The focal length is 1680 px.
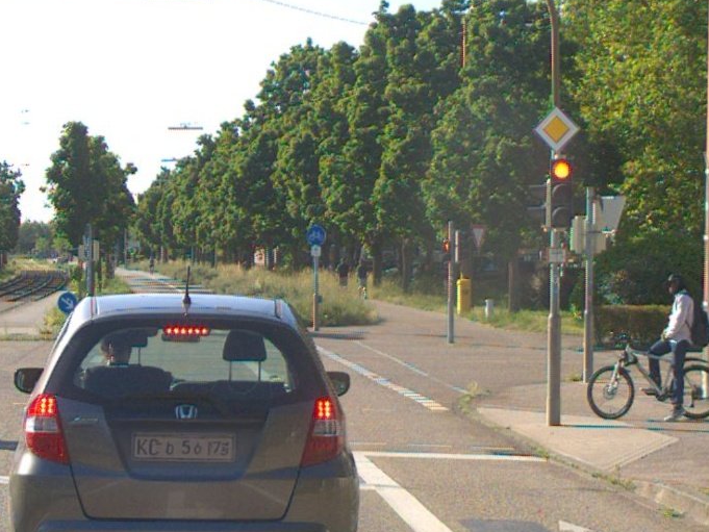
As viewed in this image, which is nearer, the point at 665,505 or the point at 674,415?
the point at 665,505

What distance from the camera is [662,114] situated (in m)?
58.4

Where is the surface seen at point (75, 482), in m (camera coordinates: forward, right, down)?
(7.55, -1.27, 0.94)

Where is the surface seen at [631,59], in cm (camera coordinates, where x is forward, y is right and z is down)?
(6324, 1017, -725)

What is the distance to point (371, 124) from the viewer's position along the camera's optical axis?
3100 inches

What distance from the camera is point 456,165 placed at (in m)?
54.5

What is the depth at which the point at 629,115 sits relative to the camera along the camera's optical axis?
188 feet

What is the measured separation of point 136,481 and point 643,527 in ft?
17.5

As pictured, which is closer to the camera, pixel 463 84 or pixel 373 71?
pixel 463 84

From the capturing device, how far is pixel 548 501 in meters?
13.3

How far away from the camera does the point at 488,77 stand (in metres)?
56.3

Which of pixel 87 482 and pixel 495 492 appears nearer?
pixel 87 482

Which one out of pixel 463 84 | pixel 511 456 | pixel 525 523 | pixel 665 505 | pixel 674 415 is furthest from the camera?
pixel 463 84

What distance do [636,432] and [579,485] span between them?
17.2 ft

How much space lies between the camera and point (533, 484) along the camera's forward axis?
47.7ft

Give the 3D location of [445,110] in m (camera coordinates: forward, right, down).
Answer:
(59.70, 3.17, -5.18)

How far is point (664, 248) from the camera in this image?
55.2 m

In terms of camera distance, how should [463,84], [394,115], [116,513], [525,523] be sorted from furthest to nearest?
[394,115]
[463,84]
[525,523]
[116,513]

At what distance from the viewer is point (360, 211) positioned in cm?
7823

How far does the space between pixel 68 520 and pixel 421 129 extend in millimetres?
61570

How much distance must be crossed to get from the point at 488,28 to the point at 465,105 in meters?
3.59

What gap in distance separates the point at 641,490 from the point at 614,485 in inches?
17.9

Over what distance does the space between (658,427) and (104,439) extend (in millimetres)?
13422
